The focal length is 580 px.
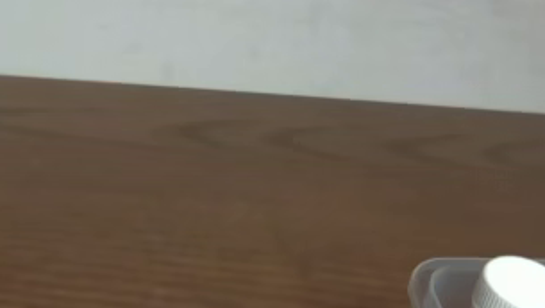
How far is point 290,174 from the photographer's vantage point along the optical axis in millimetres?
491

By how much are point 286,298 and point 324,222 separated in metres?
0.090

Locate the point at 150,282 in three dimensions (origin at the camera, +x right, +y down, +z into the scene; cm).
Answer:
(-7.7, 8.0, 35.8)

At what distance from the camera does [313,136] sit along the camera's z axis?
1.822 ft

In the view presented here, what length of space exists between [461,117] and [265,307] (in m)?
0.370

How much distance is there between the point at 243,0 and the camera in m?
0.576

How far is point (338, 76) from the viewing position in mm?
621

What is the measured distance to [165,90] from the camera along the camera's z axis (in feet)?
2.006

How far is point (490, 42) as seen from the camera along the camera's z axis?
0.613 m

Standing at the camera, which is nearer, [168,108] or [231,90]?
[168,108]

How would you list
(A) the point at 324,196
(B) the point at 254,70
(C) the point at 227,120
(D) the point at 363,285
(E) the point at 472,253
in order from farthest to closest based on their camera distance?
1. (B) the point at 254,70
2. (C) the point at 227,120
3. (A) the point at 324,196
4. (E) the point at 472,253
5. (D) the point at 363,285

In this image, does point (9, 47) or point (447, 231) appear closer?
point (447, 231)

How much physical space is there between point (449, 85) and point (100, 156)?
373 mm

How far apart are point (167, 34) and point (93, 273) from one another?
300 mm

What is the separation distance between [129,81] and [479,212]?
14.39 inches

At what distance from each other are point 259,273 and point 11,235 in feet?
0.556

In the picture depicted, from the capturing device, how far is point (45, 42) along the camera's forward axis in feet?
1.908

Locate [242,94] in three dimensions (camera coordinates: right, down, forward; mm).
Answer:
(-34, -64, 625)

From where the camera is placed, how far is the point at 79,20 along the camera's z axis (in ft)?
1.883

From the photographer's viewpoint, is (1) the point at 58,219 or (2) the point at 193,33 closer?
(1) the point at 58,219

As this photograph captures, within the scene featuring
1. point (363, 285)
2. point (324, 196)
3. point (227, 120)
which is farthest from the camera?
point (227, 120)

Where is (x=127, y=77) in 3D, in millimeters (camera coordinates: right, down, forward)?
(-153, -80, 607)

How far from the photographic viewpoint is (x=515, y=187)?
515 millimetres
